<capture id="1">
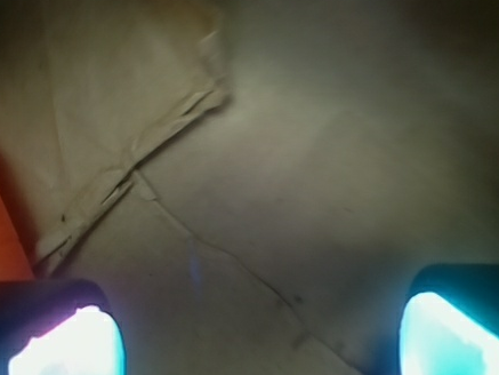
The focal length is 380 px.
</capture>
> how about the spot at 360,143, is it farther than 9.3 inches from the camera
nope
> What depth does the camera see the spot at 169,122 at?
4.6 inches
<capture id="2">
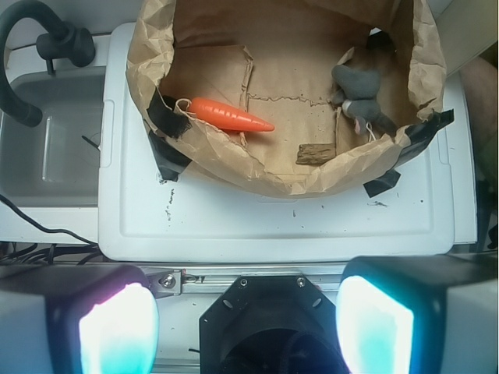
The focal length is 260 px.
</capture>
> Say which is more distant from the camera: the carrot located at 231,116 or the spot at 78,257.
the spot at 78,257
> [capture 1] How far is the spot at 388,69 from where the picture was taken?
4.3 inches
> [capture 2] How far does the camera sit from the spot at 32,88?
14.7 inches
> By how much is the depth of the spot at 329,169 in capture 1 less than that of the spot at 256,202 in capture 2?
8.7 inches
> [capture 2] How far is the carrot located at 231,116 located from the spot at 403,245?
10.9 inches
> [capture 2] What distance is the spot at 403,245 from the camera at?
13.0 inches
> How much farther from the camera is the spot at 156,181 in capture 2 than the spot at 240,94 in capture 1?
9.0 inches
